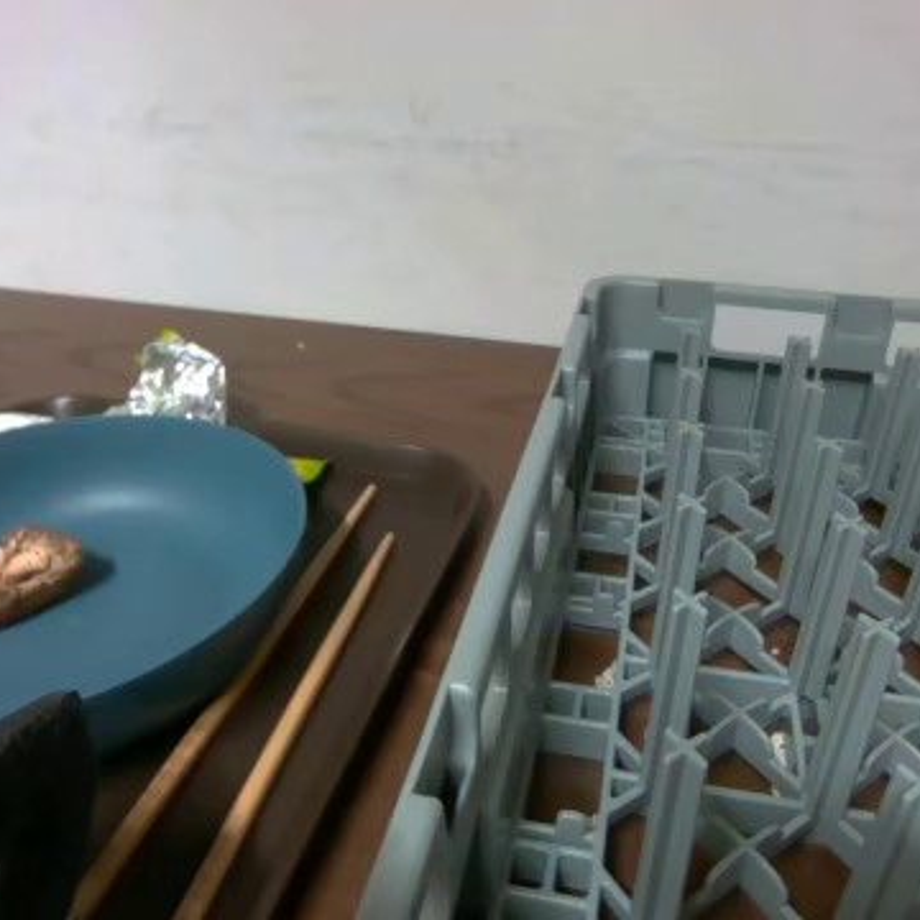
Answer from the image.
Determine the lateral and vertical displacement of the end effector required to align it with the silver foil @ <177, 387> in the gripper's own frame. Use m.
Left 0.201 m; down 0.090 m
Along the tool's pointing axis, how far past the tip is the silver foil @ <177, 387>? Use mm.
About 375 mm
